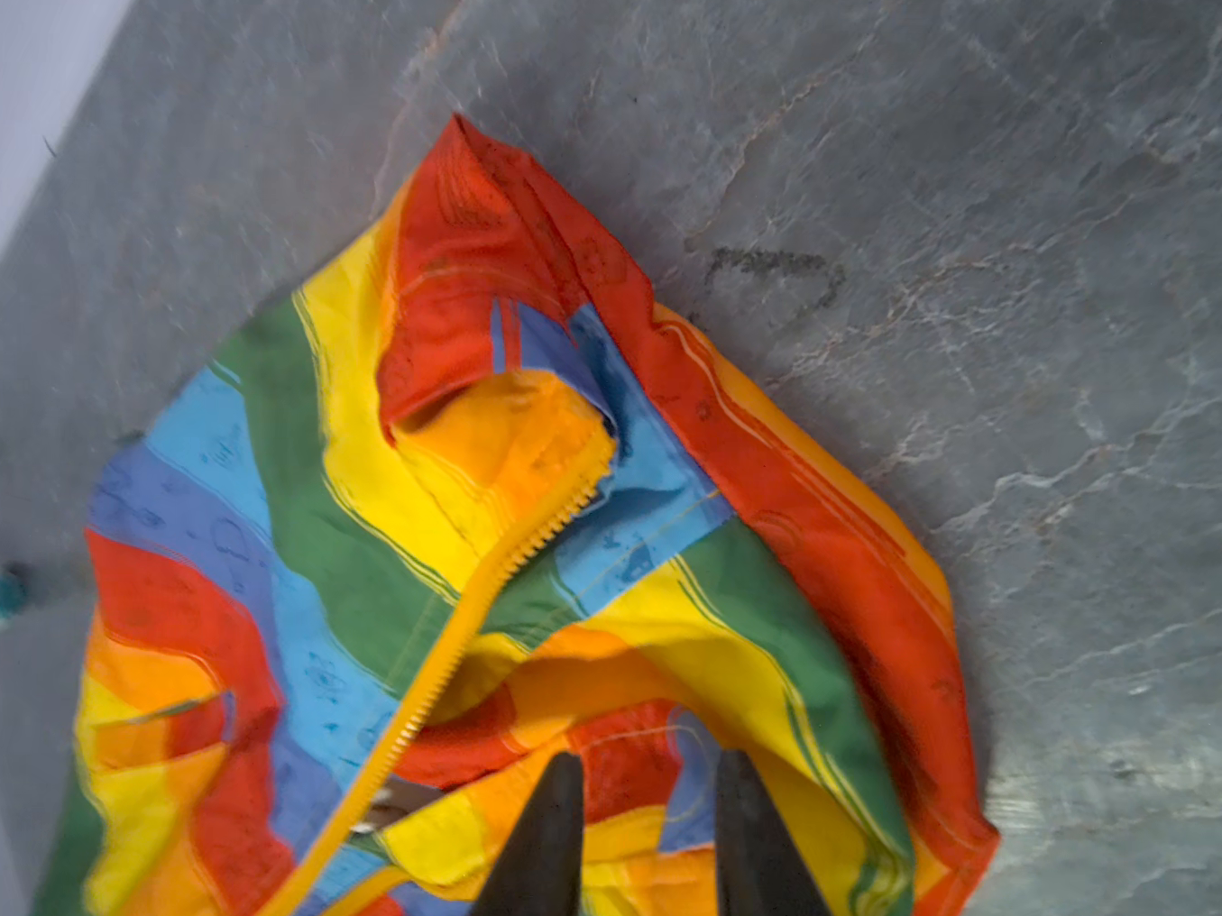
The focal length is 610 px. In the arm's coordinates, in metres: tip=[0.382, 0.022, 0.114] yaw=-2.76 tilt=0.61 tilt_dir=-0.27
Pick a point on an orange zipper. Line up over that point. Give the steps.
Orange zipper: pixel (574, 490)
Going straight down, the gripper lands at: (762, 633)
Gap right in the image ≈ -0.048 m
Gap up in the image ≈ 0.031 m
Image right, in the arm's axes = (cos(yaw), sin(yaw)) = (cos(-2.76), sin(-2.76)) = (-0.928, -0.372)
Image up, in the arm's axes = (-sin(yaw), cos(yaw)) = (0.372, -0.928)
Move = gap right × image right + gap up × image up = -0.048 × (-0.928, -0.372) + 0.031 × (0.372, -0.928) = (0.056, -0.011) m
New position = tip + move = (0.382, 0.022) + (0.056, -0.011) = (0.438, 0.011) m
Length of the move = √(0.056² + (-0.011)²) = 0.057 m
Lined up to begin with (within 0.02 m)? 0.057 ≥ 0.02, so no
